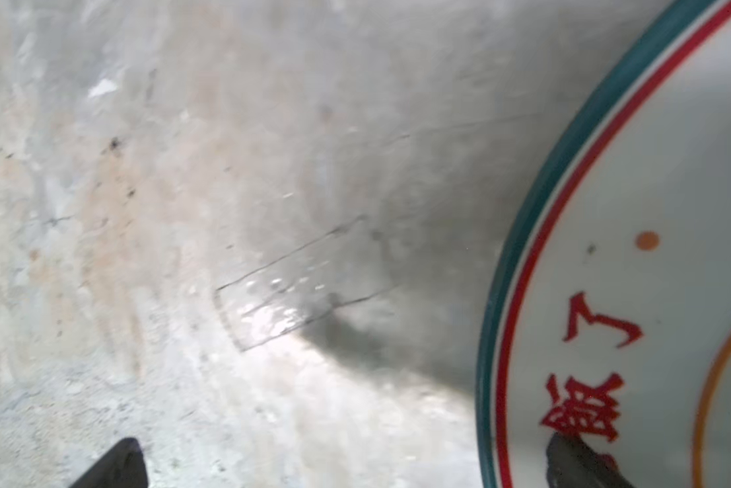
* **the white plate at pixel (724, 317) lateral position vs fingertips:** right by 6.9 cm
